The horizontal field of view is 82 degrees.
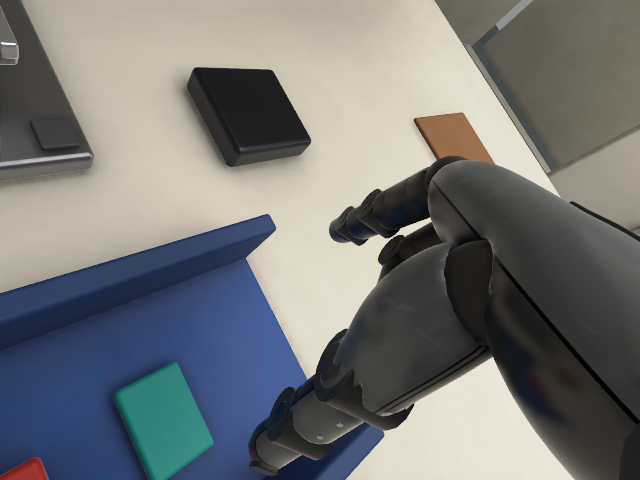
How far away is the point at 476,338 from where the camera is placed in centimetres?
8.3

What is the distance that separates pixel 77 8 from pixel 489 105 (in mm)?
795

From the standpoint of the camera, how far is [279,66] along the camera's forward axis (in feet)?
1.546

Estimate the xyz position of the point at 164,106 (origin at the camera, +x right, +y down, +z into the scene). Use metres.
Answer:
(-0.147, -0.126, 0.349)

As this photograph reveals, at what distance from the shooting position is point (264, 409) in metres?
0.277

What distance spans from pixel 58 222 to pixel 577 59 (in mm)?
4429

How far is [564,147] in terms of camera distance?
3.709 meters

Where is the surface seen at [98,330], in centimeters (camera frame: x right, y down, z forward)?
(-14.3, 5.9, 23.9)

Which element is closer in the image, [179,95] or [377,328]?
[377,328]

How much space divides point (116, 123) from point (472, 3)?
3.250 meters

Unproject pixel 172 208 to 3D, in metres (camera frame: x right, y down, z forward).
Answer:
(-0.125, -0.027, 0.312)

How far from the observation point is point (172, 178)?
32.4 centimetres

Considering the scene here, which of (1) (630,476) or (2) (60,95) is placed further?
(2) (60,95)

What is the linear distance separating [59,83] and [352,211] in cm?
25.8

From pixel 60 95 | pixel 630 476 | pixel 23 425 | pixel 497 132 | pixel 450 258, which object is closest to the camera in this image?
pixel 630 476

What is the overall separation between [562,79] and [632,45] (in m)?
0.536

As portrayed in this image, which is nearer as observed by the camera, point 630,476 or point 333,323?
point 630,476

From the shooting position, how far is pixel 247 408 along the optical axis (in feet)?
0.888

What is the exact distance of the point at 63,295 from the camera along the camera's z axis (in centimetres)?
18.5

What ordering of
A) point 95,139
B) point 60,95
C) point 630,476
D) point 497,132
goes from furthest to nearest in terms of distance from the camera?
point 497,132
point 95,139
point 60,95
point 630,476

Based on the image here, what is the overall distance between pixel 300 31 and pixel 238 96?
234 mm

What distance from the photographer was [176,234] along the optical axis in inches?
12.01

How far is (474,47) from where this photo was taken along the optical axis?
385.3 centimetres
